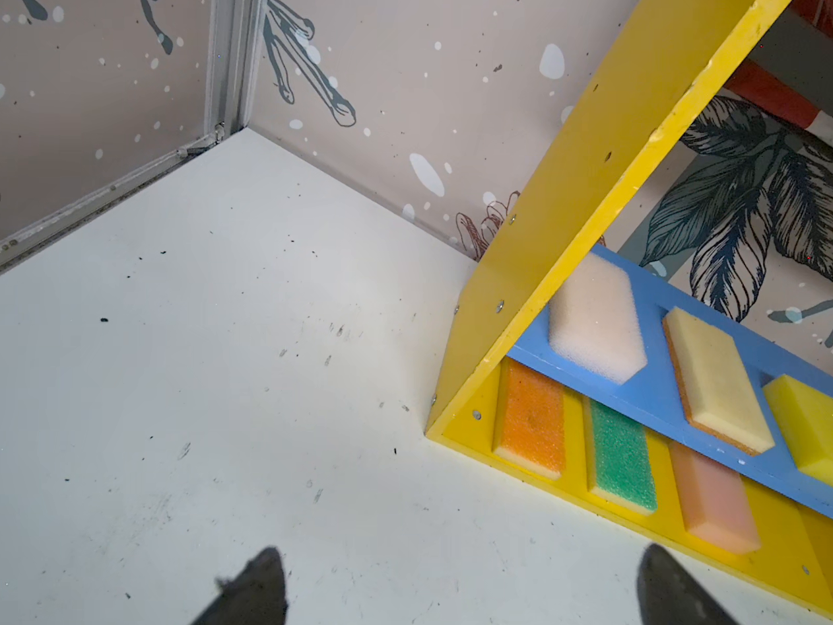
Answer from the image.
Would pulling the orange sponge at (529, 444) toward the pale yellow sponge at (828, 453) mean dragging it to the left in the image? No
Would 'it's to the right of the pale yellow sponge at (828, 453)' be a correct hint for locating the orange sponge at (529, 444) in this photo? No
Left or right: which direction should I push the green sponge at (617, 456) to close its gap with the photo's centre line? Left
